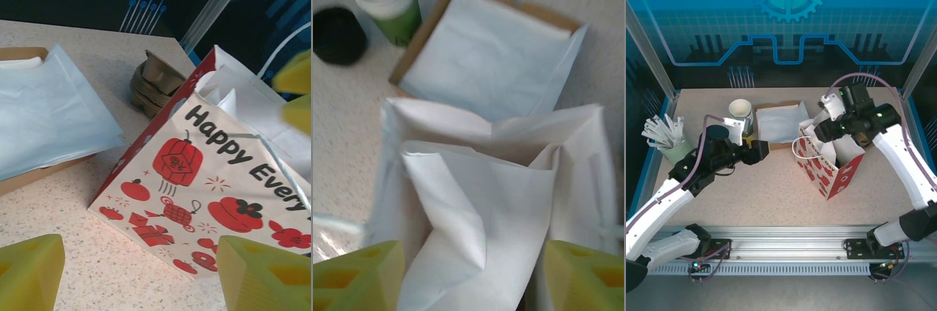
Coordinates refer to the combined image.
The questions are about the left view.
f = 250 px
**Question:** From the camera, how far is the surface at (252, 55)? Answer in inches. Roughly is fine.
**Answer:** 29 inches

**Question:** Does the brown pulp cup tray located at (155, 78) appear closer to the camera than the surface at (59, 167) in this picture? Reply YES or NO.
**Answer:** NO

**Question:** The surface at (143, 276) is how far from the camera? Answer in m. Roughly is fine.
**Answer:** 0.37 meters

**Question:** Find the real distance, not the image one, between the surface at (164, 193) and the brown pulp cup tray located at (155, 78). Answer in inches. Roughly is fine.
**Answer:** 10 inches

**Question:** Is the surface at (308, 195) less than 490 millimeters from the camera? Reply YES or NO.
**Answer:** YES

